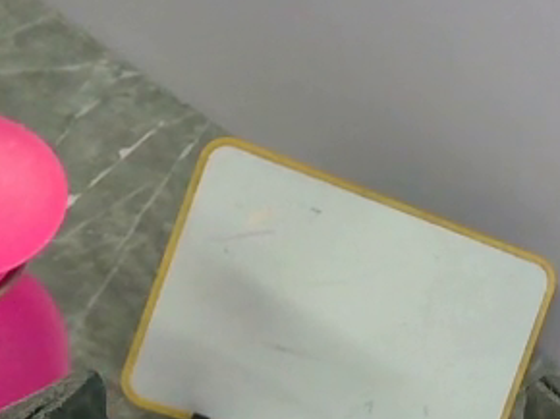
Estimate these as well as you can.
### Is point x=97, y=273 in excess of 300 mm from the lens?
yep

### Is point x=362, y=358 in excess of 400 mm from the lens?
yep

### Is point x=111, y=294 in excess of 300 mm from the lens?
yep

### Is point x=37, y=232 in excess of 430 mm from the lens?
nope

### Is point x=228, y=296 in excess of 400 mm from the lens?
yep

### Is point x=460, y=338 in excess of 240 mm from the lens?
yep

